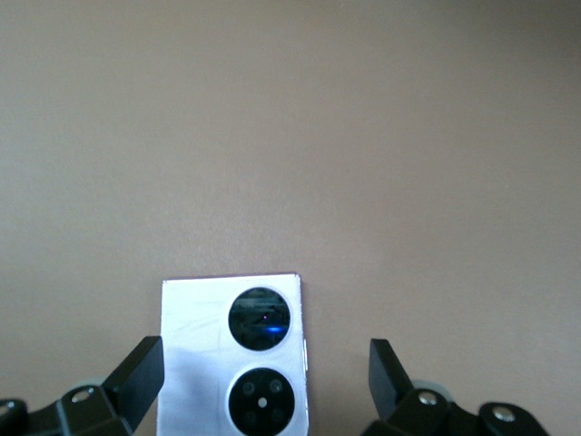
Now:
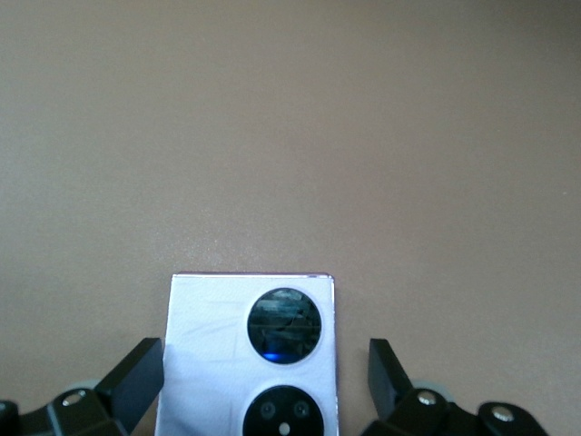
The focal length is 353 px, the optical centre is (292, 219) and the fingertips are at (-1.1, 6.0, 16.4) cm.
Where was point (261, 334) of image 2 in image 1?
[240, 327]
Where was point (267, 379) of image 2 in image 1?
[247, 363]
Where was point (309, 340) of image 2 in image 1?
[280, 329]
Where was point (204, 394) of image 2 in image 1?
[196, 378]
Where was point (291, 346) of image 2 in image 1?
[266, 336]
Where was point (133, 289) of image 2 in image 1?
[130, 293]
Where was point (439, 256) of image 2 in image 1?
[394, 250]
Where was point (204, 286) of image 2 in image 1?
[191, 289]
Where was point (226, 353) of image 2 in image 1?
[212, 345]
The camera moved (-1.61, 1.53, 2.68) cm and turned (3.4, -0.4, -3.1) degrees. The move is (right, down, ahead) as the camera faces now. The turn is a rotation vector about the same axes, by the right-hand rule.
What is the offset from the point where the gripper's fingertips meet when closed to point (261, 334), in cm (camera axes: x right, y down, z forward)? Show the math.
Same point in image 1: (240, 327)
Lens distortion: small
With the camera's turn undone = (240, 327) rotated by (-3.4, 0.4, 3.1) degrees = (235, 347)
Parallax in x = 235 − 261 = -26 px
Pixels from centre = 235 − 292 = -57 px
Depth = (focal length × move right − pixels from centre × move ahead) / parallax = (353 × (-1.61) − (-57) × 2.68) / (-26) = (-568.33 − (-152.76)) / (-26) = -415.57 / (-26) = 16.0 cm
Right of the camera = (x − centre x) × depth / focal length = (261 − 292) × 16.0 / 353 = -1.4 cm
Down from the camera = (y − centre y) × depth / focal length = (334 − 219) × 16.0 / 353 = 5.2 cm
Offset = (right, down, depth) − fingertips = (-1.4, 5.2, 16.0) − (-1.1, 6.0, 16.4) = (-0.3, -0.8, -0.4) cm
Would closing now pinch that exact spot? yes
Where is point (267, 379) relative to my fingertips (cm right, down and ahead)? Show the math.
Same point in image 1: (247, 363)
Lens distortion: small
With the camera's turn undone = (247, 363) rotated by (-3.4, 0.4, 3.1) degrees = (240, 385)
Parallax in x = 240 − 267 = -27 px
Pixels from centre = 240 − 292 = -52 px
Depth = (focal length × move right − pixels from centre × move ahead) / parallax = (353 × (-1.61) − (-52) × 2.68) / (-27) = (-568.33 − (-139.36)) / (-27) = -428.97 / (-27) = 15.9 cm
Right of the camera = (x − centre x) × depth / focal length = (267 − 292) × 15.9 / 353 = -1.1 cm
Down from the camera = (y − centre y) × depth / focal length = (379 − 219) × 15.9 / 353 = 7.2 cm
Offset = (right, down, depth) − fingertips = (-1.1, 7.2, 15.9) − (-1.1, 6.0, 16.4) = (0.0, 1.2, -0.5) cm
Would closing now pinch that exact spot? maybe
